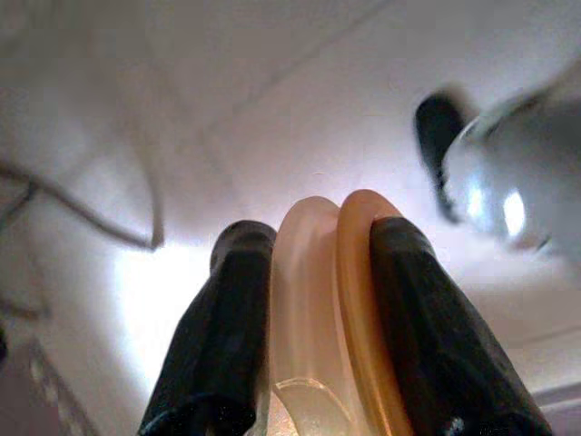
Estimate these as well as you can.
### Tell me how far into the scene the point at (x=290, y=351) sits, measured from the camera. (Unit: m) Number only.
0.067

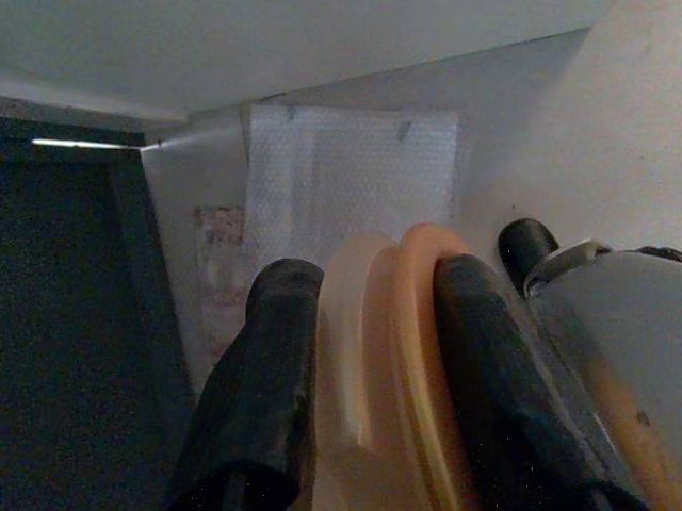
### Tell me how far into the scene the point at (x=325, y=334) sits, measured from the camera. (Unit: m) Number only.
0.074

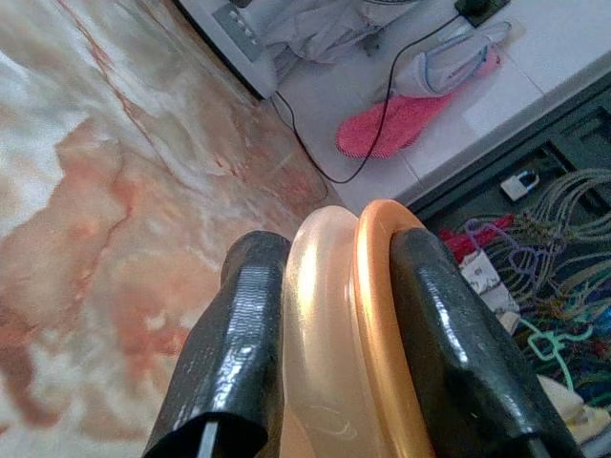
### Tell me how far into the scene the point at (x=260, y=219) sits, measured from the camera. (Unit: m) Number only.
0.419

